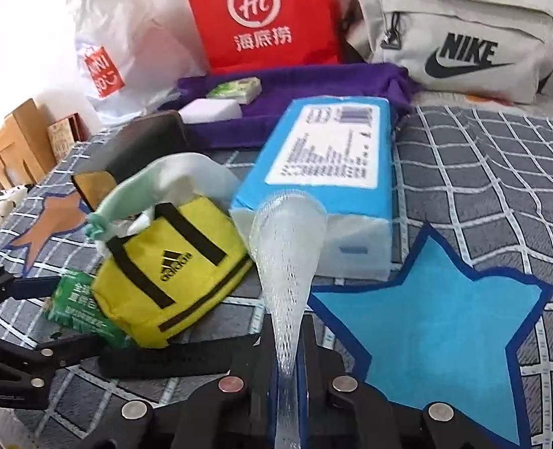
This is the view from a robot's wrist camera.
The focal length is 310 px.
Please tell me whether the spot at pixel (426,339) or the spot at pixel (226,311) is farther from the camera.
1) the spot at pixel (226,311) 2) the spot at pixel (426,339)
1) the spot at pixel (226,311)
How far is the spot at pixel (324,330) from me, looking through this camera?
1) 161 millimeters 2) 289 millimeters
1) 161 millimeters
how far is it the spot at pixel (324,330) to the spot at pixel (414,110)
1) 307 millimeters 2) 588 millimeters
1) 307 millimeters
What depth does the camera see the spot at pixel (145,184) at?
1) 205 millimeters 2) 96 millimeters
1) 205 millimeters
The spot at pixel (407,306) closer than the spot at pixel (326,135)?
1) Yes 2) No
1) Yes
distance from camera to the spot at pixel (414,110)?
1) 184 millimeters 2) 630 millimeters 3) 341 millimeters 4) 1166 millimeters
3) 341 millimeters
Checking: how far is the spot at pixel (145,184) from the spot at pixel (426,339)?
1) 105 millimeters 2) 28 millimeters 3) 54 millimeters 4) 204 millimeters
4) 204 millimeters
